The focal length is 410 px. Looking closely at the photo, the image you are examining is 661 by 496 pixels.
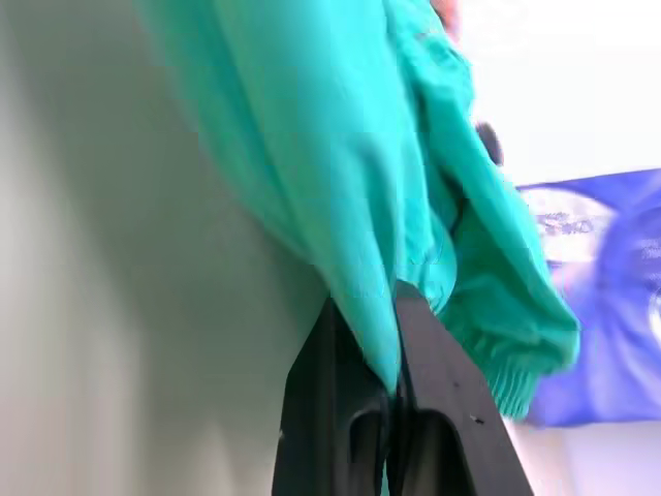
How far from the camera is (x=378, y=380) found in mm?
62

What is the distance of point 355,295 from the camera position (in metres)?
0.065

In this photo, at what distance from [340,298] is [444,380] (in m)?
0.020

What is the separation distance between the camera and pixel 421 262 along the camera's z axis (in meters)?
0.104

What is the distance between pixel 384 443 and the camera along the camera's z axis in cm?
6.2

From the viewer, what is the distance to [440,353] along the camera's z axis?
0.065 m

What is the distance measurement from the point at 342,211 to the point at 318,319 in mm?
19

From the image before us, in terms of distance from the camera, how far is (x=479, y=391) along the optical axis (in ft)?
0.203

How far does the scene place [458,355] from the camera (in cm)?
6.6

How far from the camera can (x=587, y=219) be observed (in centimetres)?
39.6

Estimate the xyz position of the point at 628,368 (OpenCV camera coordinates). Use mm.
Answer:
(272, 107, 360)

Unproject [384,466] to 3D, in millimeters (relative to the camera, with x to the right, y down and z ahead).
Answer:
(10, 36, 67)

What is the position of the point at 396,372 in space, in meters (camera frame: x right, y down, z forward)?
(0.011, 0.020, 0.065)

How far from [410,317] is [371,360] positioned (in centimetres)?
1.0

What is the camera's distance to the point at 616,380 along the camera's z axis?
360mm

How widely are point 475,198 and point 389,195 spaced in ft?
0.189
